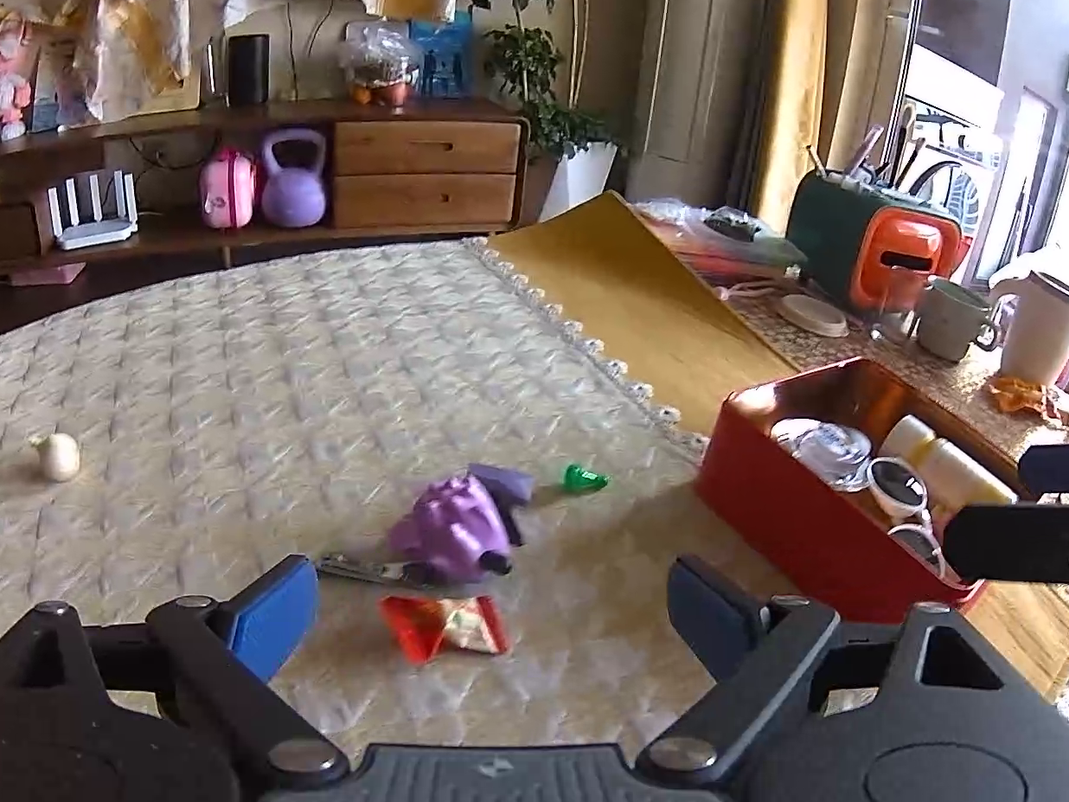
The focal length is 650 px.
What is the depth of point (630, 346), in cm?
53.5
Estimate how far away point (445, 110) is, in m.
1.642
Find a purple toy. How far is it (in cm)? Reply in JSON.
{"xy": [454, 529], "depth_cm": 28.2}
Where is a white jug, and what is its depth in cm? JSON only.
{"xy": [1040, 338], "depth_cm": 53.0}
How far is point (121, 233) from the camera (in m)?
1.539
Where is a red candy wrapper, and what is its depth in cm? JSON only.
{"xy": [425, 624], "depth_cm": 26.3}
